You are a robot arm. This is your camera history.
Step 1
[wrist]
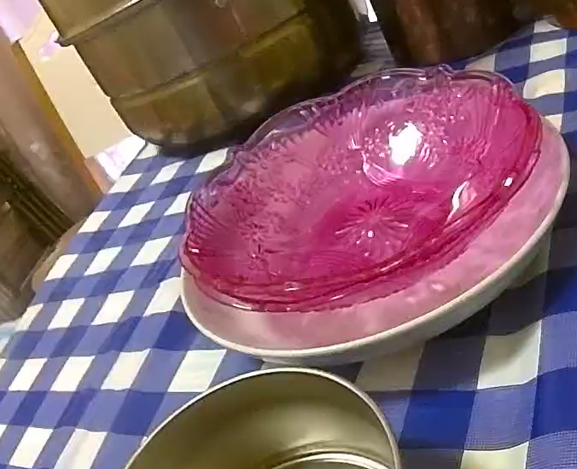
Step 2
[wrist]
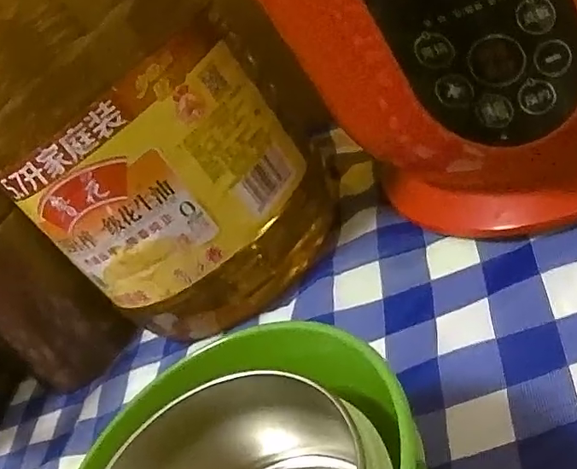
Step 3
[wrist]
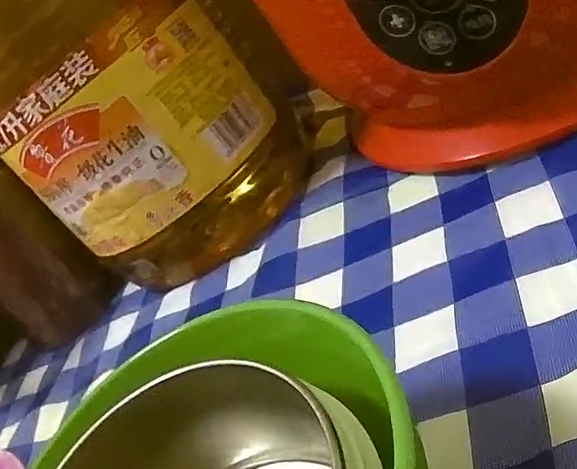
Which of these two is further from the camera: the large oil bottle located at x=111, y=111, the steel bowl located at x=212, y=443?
the large oil bottle
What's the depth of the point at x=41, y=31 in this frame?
0.318 metres
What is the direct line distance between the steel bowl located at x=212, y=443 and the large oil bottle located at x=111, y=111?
0.225 metres
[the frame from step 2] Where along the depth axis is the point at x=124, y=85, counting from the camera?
0.310 metres
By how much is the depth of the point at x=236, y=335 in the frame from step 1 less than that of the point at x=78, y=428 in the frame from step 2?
0.145 metres
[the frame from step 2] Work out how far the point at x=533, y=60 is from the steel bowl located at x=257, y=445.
0.182 metres
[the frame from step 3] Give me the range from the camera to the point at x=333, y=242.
0.341 metres
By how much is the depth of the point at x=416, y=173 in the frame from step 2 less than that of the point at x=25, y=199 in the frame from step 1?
1.937 metres
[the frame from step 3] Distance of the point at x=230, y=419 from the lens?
0.165 metres
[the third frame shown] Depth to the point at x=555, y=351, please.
0.206 metres
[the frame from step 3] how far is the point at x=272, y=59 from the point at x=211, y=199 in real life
0.123 metres
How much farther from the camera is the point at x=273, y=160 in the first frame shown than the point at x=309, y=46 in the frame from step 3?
0.057 metres
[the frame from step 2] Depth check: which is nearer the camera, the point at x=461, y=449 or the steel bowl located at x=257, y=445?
the steel bowl located at x=257, y=445
